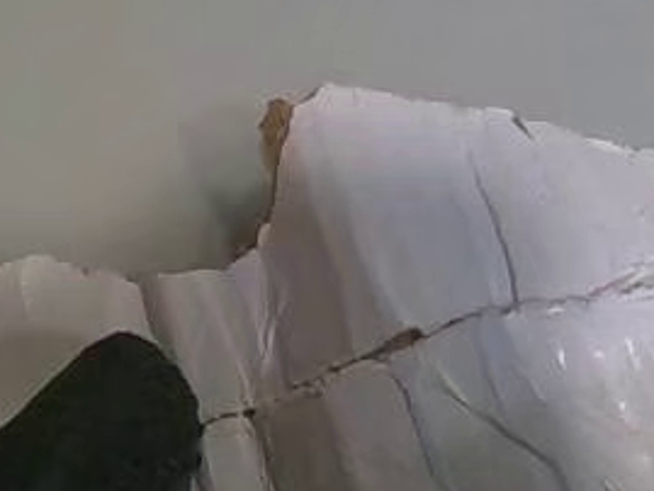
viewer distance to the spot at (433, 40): 14.4 cm.
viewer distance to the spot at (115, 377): 9.1 cm.
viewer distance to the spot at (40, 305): 11.8 cm.
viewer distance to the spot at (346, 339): 9.9 cm.
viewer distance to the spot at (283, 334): 10.8 cm.
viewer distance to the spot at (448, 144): 10.9 cm.
